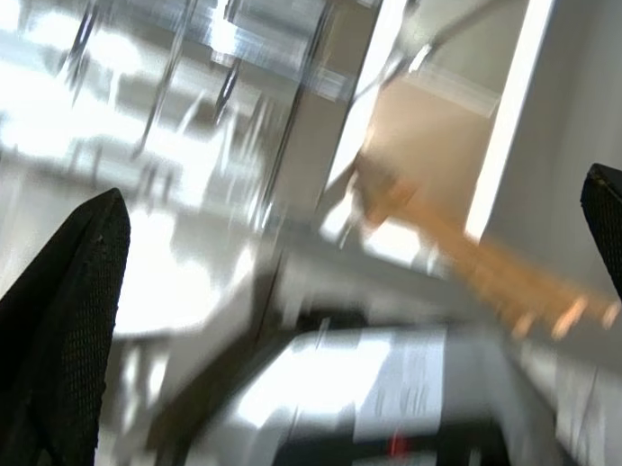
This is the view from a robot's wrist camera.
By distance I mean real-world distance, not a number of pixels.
The spot at (288, 455) to the spot at (141, 459), how far? 32.2 cm
I'd like the distance from the camera to the spot at (288, 455). 58.2 cm
how far the spot at (20, 195) from the spot at (155, 389) 31.7 cm
What is the depth value of the spot at (20, 195)? 78.2 cm
The spot at (165, 168) — depth? 64.5 cm
Can you tell if the spot at (138, 354) is more than 120 cm away from the camera? no
how far away is the spot at (176, 244) from the spot at (138, 354) 16.0 cm
Check whether the distance from the camera to the spot at (176, 244) is below 40 cm. no
